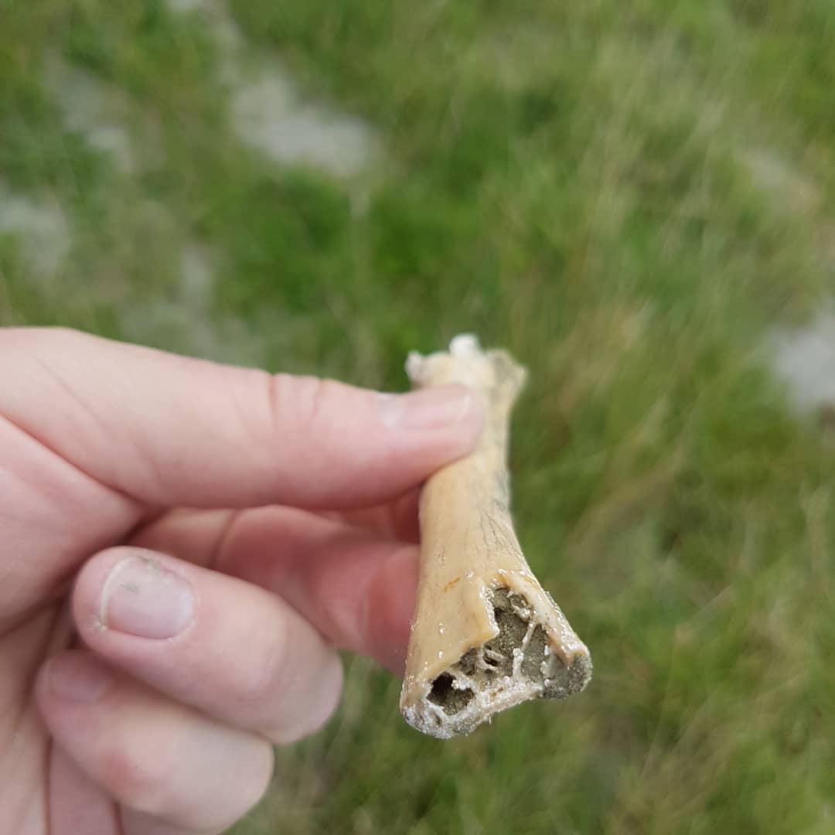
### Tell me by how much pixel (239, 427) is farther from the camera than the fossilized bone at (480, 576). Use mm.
50 mm.

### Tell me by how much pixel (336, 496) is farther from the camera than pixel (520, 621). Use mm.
68 mm.

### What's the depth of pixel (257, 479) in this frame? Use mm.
242 mm.

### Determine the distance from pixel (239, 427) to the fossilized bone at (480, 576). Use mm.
70 mm.

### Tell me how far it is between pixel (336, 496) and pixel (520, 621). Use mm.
77 mm.

